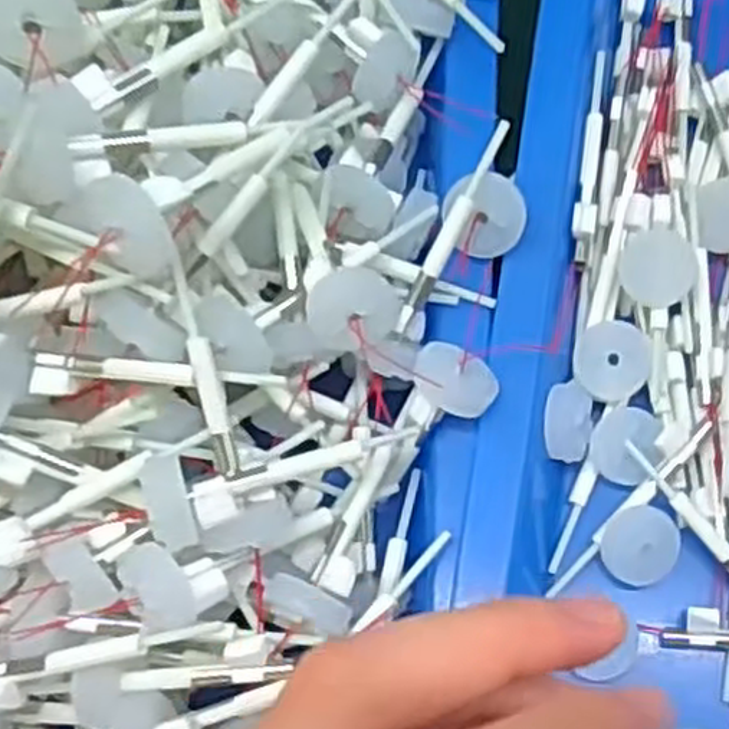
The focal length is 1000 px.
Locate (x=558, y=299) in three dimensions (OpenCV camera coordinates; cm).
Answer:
(5.2, -1.7, 26.7)

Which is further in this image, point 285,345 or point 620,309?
point 620,309

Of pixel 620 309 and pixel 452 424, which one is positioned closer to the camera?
pixel 452 424

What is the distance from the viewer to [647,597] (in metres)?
0.260

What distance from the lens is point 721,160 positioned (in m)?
0.293

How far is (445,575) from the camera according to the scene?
24.1cm

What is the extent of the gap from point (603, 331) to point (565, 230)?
0.095ft

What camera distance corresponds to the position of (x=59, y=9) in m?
0.254

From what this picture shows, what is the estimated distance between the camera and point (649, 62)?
303 millimetres

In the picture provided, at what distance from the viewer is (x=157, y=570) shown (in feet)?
0.725

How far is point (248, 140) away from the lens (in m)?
0.242

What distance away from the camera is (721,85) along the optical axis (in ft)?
0.962

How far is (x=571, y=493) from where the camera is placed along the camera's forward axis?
26.8 cm

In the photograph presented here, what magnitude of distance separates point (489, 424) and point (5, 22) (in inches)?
5.52

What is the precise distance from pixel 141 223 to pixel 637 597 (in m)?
0.154

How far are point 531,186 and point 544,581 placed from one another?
0.350 feet

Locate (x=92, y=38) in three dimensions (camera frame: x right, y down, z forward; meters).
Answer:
(-0.061, -0.075, 0.259)

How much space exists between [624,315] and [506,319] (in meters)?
0.041

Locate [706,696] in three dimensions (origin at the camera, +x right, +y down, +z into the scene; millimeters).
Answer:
(89, 86, 244)

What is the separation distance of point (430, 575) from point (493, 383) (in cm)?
5.0
